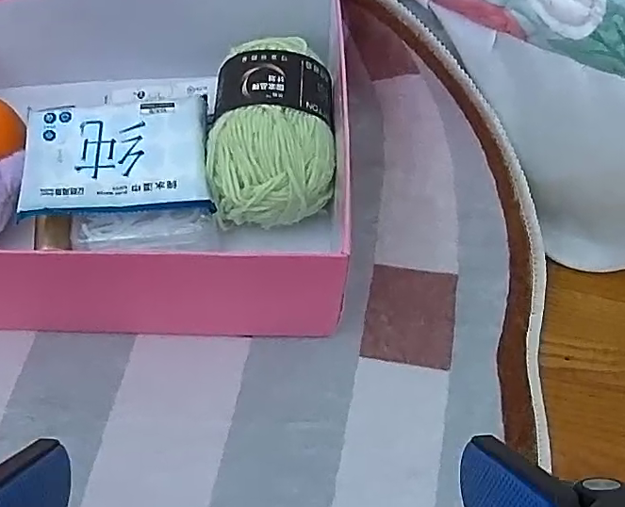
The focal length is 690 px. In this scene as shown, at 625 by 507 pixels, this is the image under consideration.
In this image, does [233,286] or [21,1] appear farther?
[21,1]

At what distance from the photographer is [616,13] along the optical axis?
30.9cm

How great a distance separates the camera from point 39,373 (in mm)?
384

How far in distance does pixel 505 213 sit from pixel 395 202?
7.7 cm

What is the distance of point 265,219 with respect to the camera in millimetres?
404

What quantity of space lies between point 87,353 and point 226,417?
0.303 feet

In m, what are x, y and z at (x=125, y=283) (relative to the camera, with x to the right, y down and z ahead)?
(-0.092, 0.014, 0.338)

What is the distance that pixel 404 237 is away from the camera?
1.476 feet

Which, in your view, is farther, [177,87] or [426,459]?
[177,87]

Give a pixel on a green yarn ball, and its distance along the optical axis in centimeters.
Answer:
[271, 150], 38.5 centimeters

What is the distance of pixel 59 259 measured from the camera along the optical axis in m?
0.314

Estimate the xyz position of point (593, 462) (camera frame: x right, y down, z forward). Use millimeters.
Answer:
(165, 120, 374)

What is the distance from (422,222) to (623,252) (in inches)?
5.44

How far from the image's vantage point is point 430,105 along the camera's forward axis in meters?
0.427

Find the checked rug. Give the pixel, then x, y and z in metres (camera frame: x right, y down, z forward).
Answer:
[179, 429], at (-0.072, 0.096, 0.370)

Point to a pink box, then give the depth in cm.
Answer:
(94, 286), 34.4 cm

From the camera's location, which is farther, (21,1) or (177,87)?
(177,87)

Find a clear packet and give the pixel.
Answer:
[137,233]

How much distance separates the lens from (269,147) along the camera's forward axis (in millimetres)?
385

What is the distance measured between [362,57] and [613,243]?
20.6 cm

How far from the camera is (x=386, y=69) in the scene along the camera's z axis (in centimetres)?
44.4

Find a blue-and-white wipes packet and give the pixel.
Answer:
(113, 159)
